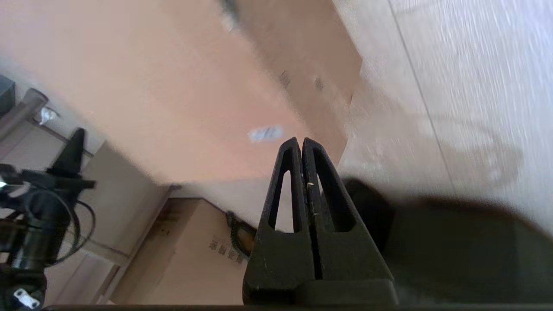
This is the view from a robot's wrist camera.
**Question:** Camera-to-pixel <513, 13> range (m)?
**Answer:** 0.277 m.

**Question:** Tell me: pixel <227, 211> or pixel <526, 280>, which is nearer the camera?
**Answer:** Pixel <526, 280>.

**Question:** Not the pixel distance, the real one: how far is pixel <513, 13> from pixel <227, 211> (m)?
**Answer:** 0.969 m.

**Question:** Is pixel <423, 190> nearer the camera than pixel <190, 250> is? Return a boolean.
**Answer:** True

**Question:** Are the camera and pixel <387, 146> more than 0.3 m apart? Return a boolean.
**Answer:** True

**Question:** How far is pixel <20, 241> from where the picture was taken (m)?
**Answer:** 0.452 m.

